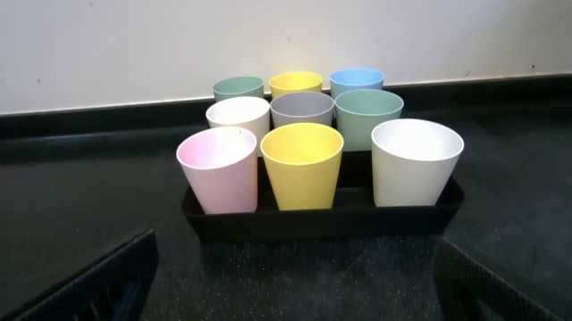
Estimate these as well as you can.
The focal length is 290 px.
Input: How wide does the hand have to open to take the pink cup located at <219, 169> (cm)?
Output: 7.2 cm.
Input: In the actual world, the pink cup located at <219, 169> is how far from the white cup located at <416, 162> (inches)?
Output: 7.0 in.
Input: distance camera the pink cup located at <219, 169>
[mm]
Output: 262 mm.
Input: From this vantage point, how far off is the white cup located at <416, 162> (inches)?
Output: 10.2 in.
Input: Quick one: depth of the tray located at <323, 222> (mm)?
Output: 287 mm.
